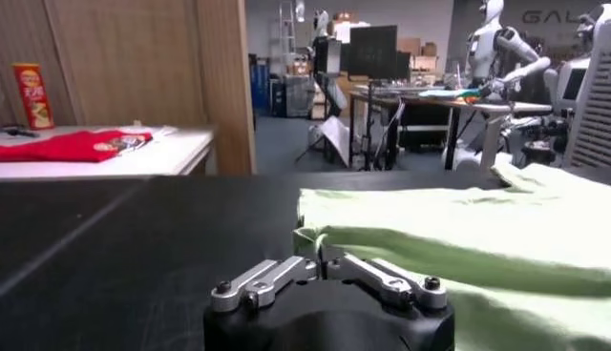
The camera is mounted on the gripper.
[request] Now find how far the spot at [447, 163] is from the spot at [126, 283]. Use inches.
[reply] ~97.2 in
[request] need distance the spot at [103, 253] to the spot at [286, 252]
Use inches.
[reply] ~7.9 in
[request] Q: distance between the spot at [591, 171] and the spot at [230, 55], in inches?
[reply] ~37.0 in
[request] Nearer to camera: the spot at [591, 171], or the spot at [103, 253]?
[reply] the spot at [103, 253]
